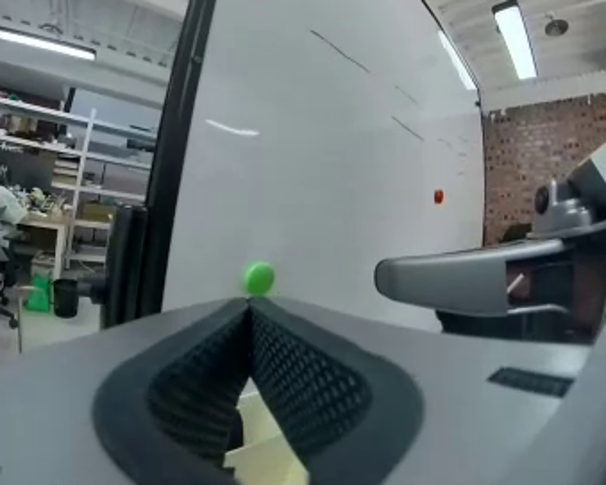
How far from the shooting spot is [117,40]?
2492mm

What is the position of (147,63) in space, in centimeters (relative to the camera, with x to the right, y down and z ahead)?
(-246.3, -277.0, 319.1)

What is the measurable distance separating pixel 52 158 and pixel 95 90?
1.813 meters

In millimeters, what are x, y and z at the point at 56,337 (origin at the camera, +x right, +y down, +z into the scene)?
(-1846, 895, 1655)

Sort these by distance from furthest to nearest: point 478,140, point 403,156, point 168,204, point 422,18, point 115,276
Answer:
point 478,140 → point 422,18 → point 403,156 → point 168,204 → point 115,276

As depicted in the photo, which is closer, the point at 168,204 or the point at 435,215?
the point at 168,204

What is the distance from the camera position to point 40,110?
7.340 feet

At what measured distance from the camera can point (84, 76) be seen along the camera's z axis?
2838mm

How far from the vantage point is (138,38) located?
8.237 feet

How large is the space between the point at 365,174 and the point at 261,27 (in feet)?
0.762

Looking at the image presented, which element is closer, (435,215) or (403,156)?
(403,156)

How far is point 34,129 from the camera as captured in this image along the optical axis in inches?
98.09

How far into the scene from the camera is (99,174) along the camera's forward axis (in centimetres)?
409.8

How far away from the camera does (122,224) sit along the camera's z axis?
15.4 cm

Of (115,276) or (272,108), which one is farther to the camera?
(272,108)

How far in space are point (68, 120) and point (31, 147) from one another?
0.664m

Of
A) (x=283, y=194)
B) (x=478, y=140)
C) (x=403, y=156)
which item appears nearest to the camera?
(x=283, y=194)

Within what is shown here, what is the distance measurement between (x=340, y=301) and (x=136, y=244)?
26.0 centimetres

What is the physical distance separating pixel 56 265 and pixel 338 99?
2999 mm

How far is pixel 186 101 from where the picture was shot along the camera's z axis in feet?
0.567

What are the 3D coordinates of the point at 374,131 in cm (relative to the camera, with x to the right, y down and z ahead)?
(11.0, -15.7, 37.5)

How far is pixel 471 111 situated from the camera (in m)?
0.935

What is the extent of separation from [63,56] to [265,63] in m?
5.019
